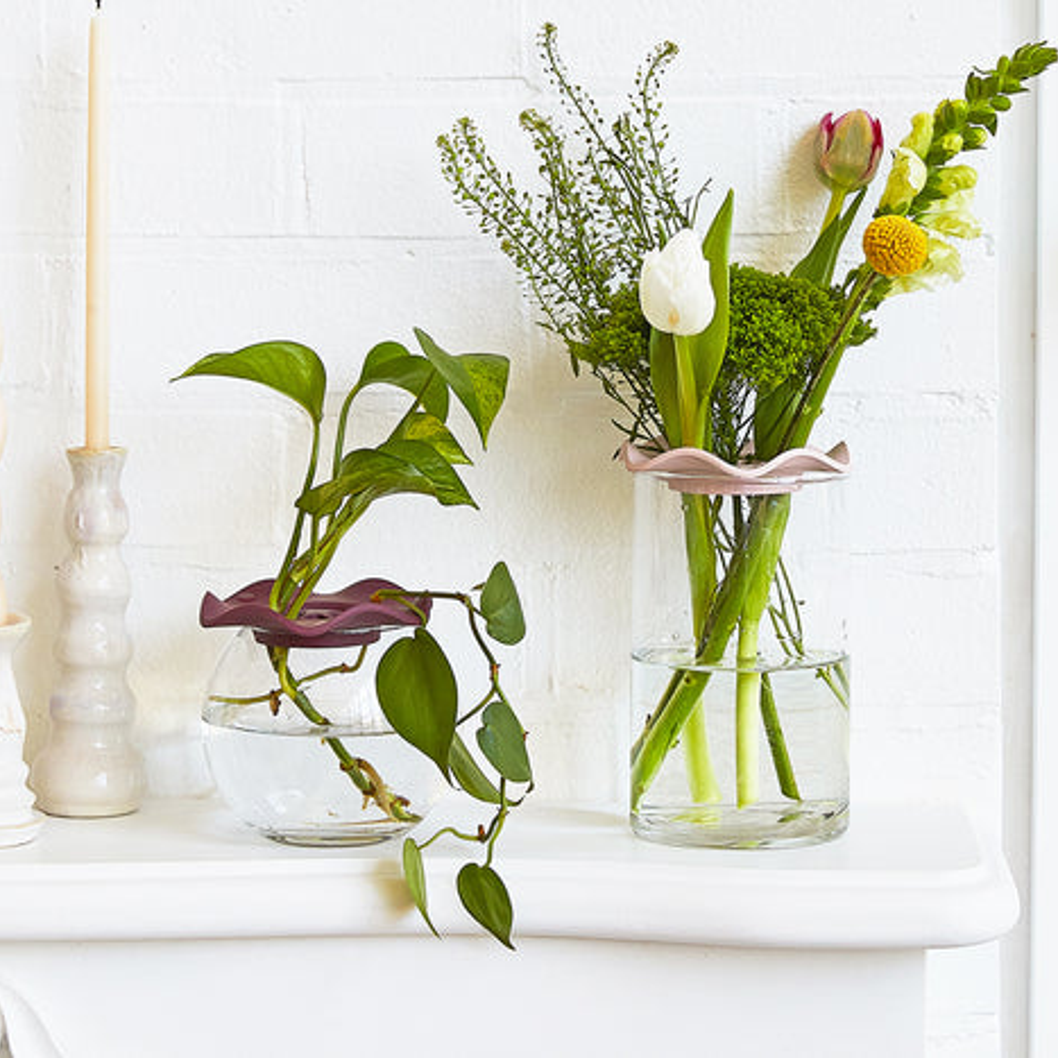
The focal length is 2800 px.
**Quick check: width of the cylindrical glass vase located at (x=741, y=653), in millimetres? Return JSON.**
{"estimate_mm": 111}

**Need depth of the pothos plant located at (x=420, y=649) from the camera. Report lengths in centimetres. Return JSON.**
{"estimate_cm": 140.6}

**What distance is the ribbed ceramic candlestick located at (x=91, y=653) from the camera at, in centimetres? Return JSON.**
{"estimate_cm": 150.7}

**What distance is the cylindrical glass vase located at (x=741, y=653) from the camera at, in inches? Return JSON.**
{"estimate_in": 56.7}

